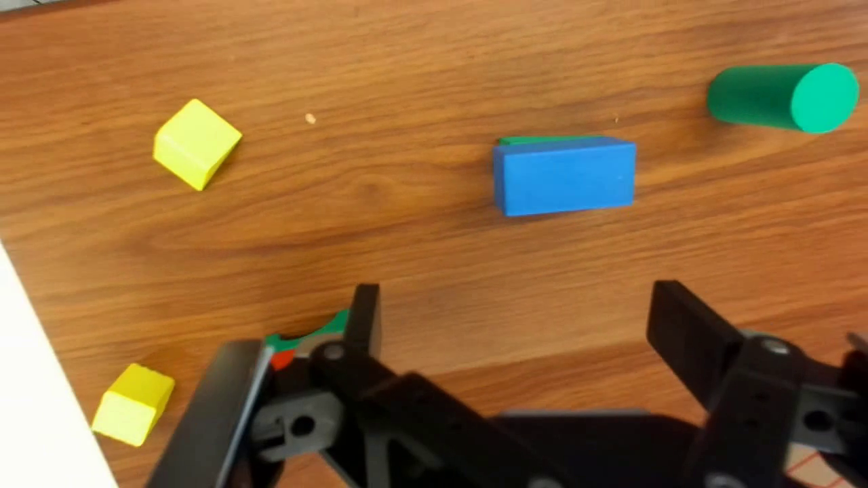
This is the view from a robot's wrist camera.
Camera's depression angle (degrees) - 72°
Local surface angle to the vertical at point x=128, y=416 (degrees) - 85°
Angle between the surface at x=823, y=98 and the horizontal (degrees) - 8°
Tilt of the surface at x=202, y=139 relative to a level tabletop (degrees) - 38°
